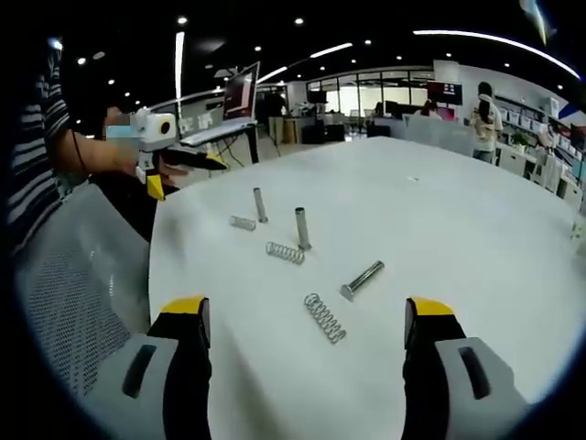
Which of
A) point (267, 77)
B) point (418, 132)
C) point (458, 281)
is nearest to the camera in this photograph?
point (458, 281)

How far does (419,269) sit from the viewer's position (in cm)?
19.1

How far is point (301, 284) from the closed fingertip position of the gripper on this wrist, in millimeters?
75

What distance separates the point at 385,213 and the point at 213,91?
21.192ft

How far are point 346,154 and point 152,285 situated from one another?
69.4cm

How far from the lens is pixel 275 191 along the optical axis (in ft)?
1.430

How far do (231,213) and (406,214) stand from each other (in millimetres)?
322

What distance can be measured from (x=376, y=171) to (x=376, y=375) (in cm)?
48.2

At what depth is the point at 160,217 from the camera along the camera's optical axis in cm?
39.1

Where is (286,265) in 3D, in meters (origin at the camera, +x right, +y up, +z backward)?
(-0.017, -0.058, -0.229)

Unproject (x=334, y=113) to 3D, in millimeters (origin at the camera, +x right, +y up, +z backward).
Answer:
(970, 2951, -4913)

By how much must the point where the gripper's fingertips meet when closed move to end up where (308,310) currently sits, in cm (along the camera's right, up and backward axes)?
(0.3, -2.8, -4.5)

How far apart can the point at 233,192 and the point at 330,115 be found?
5.372 m

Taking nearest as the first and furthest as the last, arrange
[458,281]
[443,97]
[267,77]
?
[458,281]
[443,97]
[267,77]

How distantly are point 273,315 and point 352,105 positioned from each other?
592.6 centimetres

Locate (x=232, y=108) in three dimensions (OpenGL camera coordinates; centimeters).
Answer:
(-31.0, 49.0, -74.2)

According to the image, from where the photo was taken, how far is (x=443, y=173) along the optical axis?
1.510 ft

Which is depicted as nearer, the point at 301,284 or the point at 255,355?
the point at 255,355

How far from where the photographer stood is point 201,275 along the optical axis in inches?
8.72

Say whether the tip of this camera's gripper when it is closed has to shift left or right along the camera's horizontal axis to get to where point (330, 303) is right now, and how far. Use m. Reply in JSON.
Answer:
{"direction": "right", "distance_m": 0.026}

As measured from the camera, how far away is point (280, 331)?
15.2cm

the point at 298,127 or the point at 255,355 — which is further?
the point at 298,127

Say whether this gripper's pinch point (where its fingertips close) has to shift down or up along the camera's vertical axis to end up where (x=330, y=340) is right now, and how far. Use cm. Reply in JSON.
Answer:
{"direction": "down", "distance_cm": 4.3}

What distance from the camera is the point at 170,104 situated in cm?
433.2

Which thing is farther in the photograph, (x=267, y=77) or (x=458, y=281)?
(x=267, y=77)

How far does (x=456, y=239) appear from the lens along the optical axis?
0.718 feet

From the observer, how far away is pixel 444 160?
1.941 feet
